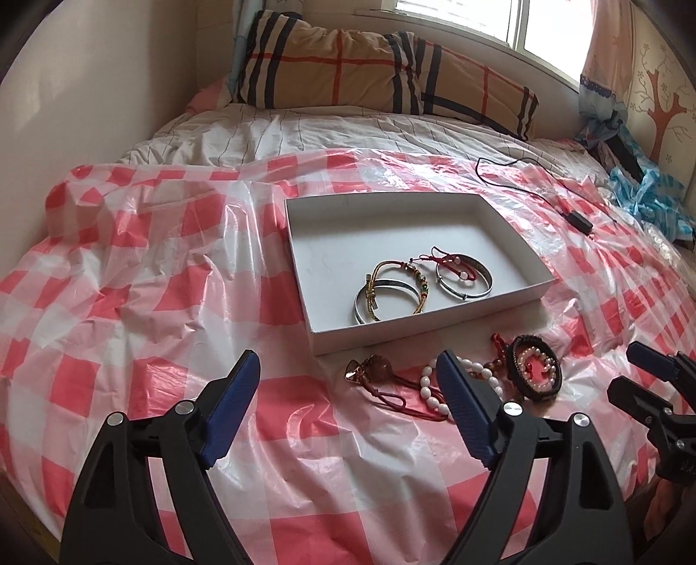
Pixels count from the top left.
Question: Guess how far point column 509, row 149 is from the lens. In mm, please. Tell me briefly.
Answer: The z-distance from the camera to point column 509, row 149 is 660 mm.

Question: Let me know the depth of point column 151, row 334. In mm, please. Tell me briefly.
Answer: Looking through the camera, point column 151, row 334 is about 179 mm away.

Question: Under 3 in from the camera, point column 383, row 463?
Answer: Nope

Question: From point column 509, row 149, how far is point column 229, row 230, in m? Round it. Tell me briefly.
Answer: Point column 509, row 149 and point column 229, row 230 are 0.84 m apart.

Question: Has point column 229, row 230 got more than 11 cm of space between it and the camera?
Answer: Yep

